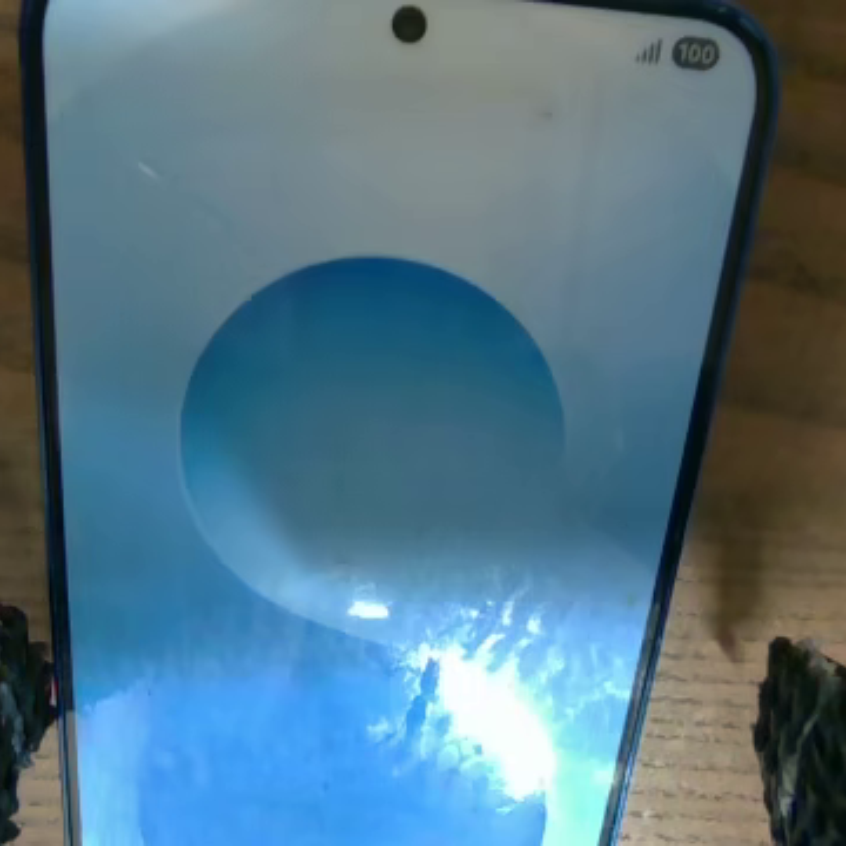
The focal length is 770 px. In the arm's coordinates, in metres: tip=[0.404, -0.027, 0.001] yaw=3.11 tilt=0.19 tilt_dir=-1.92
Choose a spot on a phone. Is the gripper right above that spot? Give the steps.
Phone: pixel (393, 207)
Where the gripper would land: (399, 688)
Error right in the picture ≈ -0.001 m
Error up in the picture ≈ 0.058 m
Picture right, in the arm's axes = (cos(yaw), sin(yaw)) = (cos(3.11), sin(3.11)) = (-1.000, 0.032)
Picture up, in the arm's axes = (-sin(yaw), cos(yaw)) = (-0.032, -1.000)
Move = error right × picture right + error up × picture up = -0.001 × (-1.000, 0.032) + 0.058 × (-0.032, -1.000) = (-0.001, -0.058) m
Target = tip + move = (0.404, -0.027) + (-0.001, -0.058) = (0.403, -0.085) m
Length of the move = √((-0.001)² + (-0.058)²) = 0.058 m
Lined up (within 0.02 m)? 0.058 ≥ 0.02, so no
